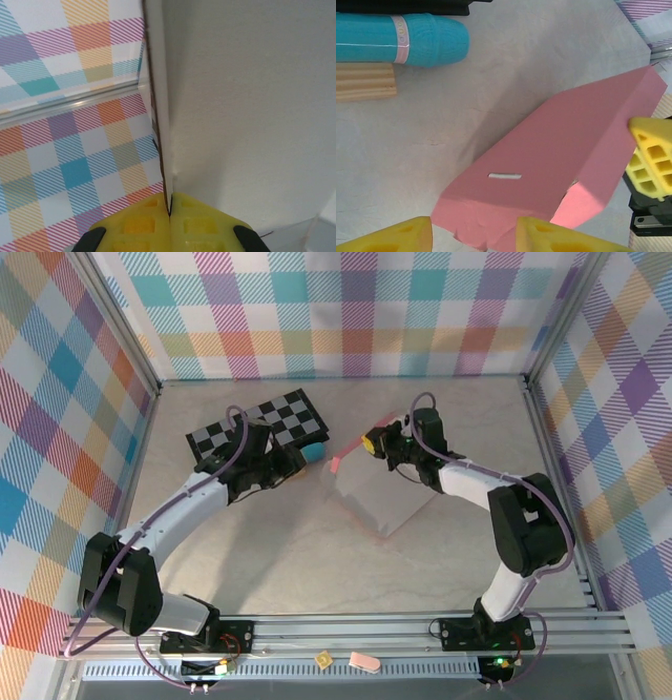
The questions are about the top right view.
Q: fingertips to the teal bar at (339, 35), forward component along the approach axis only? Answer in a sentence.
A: To be level with the teal bar at (339, 35), the gripper must still advance 111 mm.
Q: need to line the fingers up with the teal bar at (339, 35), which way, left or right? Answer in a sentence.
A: In this image, the teal bar at (339, 35) sits on the gripper's left.
